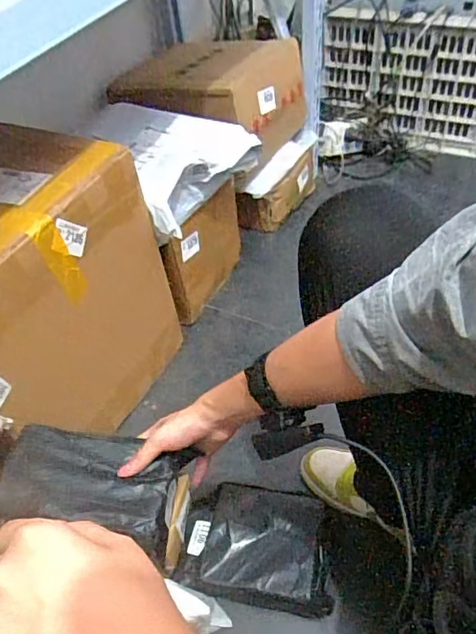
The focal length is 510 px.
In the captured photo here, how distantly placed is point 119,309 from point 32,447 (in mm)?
389

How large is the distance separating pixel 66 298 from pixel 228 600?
20.62 inches

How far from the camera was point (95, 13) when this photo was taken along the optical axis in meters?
0.752

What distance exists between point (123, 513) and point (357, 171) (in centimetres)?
139.6

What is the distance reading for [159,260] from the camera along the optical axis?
1.019 meters

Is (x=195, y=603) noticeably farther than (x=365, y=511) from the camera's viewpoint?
No

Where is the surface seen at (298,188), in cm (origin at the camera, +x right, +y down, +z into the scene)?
(17.1, -31.5, 150.4)

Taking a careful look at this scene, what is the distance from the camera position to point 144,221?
3.045 feet

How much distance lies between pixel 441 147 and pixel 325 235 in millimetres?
416

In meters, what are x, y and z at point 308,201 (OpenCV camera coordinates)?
(0.204, -0.292, 1.552)

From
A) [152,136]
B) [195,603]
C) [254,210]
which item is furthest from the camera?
[254,210]

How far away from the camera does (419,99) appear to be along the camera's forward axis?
162.8cm

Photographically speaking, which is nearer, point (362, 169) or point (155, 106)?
point (155, 106)

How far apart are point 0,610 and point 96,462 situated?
38.6 centimetres

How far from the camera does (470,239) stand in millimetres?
358

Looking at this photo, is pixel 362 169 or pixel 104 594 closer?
pixel 104 594

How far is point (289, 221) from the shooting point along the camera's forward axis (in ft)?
4.859

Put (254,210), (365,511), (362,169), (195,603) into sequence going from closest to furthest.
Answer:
1. (195,603)
2. (365,511)
3. (254,210)
4. (362,169)

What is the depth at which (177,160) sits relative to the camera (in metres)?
1.022

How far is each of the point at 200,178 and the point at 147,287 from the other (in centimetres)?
22.2

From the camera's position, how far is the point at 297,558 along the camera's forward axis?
69.7 centimetres

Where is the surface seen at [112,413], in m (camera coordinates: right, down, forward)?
(-0.235, 0.197, 0.949)

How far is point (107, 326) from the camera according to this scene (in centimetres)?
91.5
